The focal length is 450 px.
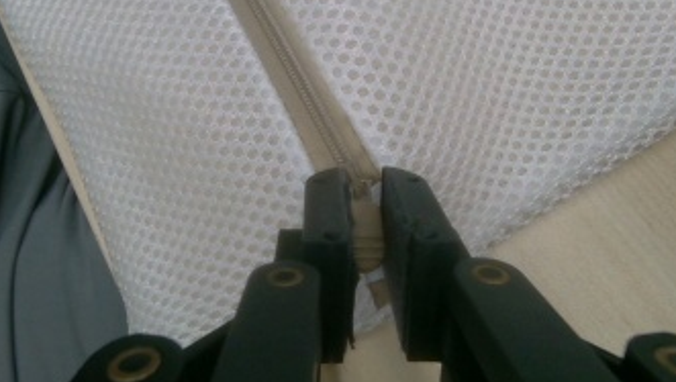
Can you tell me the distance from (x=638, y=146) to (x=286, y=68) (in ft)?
0.350

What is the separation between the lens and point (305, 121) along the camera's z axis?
0.126 metres

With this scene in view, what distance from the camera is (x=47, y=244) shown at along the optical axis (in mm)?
225

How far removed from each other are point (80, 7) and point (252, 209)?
0.354ft

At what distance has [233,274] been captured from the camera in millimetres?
118

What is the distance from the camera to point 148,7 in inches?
5.74

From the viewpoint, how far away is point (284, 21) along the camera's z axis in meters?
0.140

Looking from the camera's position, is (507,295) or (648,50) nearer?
(507,295)

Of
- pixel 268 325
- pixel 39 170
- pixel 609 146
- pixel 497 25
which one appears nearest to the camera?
pixel 268 325

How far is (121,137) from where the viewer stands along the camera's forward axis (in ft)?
0.481

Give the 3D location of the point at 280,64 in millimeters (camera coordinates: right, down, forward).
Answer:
(-17, -39, 133)

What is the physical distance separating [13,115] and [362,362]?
234 mm

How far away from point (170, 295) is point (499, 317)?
0.095m

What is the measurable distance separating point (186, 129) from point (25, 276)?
0.154 meters

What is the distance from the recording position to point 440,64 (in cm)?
14.4

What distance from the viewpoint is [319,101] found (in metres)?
0.130

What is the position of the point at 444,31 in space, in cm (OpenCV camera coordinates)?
(3.6, -5.4, 15.0)

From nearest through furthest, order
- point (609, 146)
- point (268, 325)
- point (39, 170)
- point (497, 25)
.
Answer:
1. point (268, 325)
2. point (609, 146)
3. point (497, 25)
4. point (39, 170)

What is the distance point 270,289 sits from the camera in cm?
6.8

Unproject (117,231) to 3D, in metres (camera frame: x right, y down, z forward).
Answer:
(-0.074, 0.014, 0.146)

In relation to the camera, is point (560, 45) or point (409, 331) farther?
point (560, 45)

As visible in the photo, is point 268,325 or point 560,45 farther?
point 560,45

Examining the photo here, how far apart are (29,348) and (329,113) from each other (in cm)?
19.5
